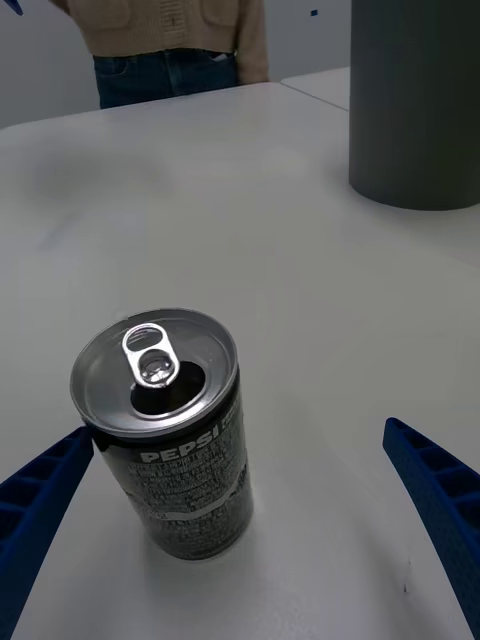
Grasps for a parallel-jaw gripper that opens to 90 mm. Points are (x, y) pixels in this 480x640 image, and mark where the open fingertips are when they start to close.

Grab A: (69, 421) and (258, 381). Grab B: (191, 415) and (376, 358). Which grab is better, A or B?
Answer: A

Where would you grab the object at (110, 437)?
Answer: [[59, 449], [266, 385]]

